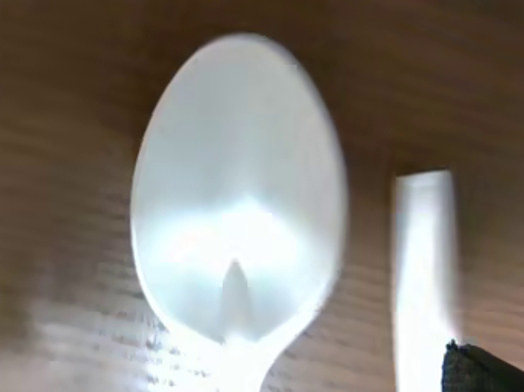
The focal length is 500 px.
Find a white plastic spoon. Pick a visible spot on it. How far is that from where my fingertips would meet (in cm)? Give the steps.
Where the fingertips would meet: at (196, 372), depth ≈ 9.5 cm
White plastic spoon: at (240, 196), depth ≈ 9.0 cm
Ahead = object depth - fingertip depth = 9.0 - 9.5 = -0.5 cm
Right of the fingertips ≈ 0.8 cm
Down from the fingertips ≈ -3.3 cm
Distance = √(ahead² + right² + down²) = √((-0.5)² + 0.8² + (-3.3)²) = 3.4 cm
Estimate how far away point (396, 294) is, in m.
0.108
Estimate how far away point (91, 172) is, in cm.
9.6
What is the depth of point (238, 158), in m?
0.088
